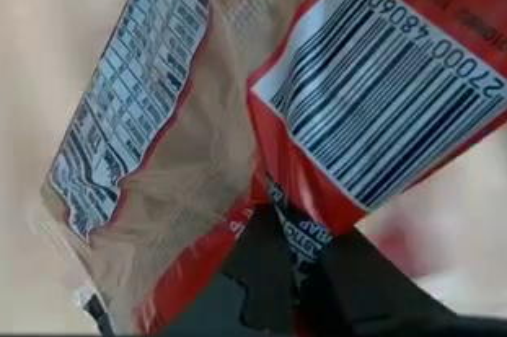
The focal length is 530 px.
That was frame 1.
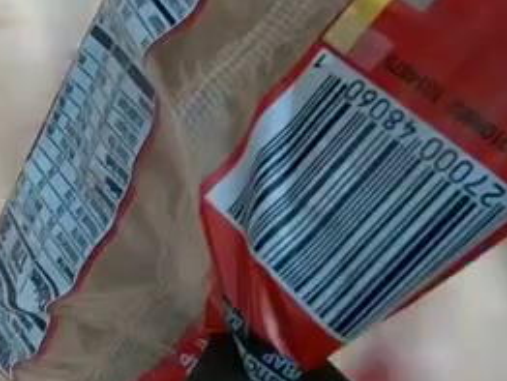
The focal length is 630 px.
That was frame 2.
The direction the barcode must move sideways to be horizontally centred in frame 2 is left.
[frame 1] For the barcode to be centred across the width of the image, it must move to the left.
